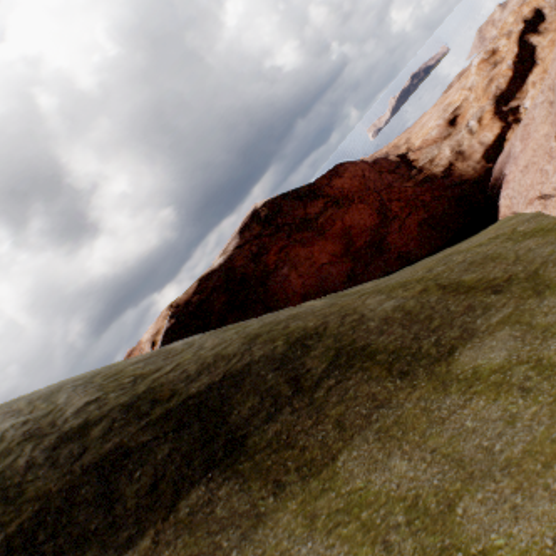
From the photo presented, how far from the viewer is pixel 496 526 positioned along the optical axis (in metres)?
6.33

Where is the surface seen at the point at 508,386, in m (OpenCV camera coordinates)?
(3.90, 1.81, 8.79)

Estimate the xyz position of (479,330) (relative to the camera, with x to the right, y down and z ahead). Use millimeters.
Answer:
(4337, 1113, 11099)

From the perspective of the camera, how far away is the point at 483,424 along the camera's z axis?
27.3 ft

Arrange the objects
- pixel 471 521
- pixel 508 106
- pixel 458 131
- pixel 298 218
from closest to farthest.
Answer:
1. pixel 471 521
2. pixel 298 218
3. pixel 508 106
4. pixel 458 131

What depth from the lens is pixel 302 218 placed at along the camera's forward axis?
94.8 feet

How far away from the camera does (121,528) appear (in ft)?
36.5

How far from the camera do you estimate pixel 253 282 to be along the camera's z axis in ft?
85.6

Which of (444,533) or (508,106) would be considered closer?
(444,533)

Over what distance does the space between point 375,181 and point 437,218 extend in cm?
496

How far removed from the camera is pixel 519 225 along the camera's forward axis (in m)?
16.0

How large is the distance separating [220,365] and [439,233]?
697 inches

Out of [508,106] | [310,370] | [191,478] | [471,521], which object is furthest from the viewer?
[508,106]

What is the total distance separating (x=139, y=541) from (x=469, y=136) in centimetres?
3261

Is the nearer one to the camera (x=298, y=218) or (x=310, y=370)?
(x=310, y=370)

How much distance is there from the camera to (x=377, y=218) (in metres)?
28.9

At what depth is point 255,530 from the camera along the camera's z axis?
9.53 meters

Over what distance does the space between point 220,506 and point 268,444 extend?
53.7 inches

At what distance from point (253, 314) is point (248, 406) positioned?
12697 millimetres

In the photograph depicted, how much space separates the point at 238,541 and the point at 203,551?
0.62 m

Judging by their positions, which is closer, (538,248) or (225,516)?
(225,516)

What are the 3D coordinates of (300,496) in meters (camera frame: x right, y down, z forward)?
(0.48, 3.60, 9.63)

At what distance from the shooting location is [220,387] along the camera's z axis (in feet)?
44.1
